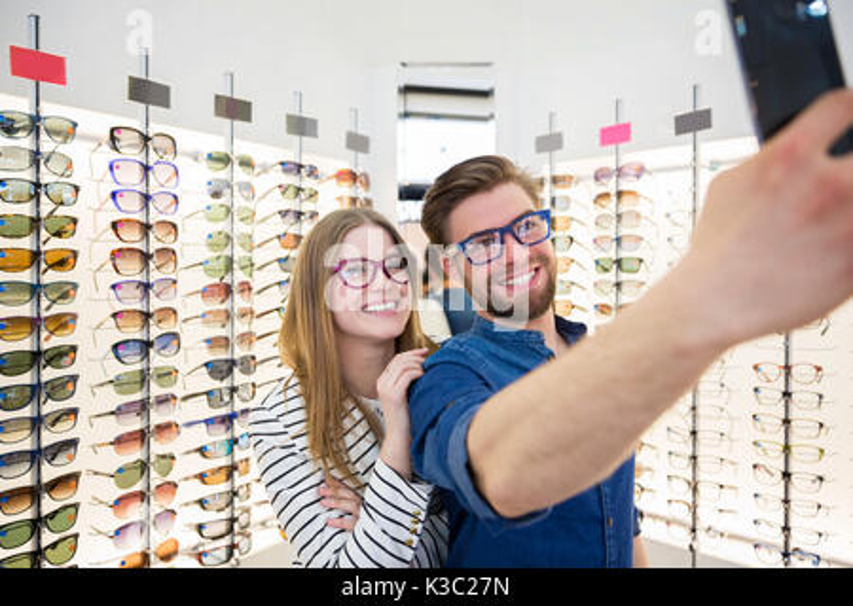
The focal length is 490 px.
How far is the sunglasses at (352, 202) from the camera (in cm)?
329.6
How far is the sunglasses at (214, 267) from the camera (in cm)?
268.9
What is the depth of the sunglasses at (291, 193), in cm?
297.7
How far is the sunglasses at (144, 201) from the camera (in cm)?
239.5
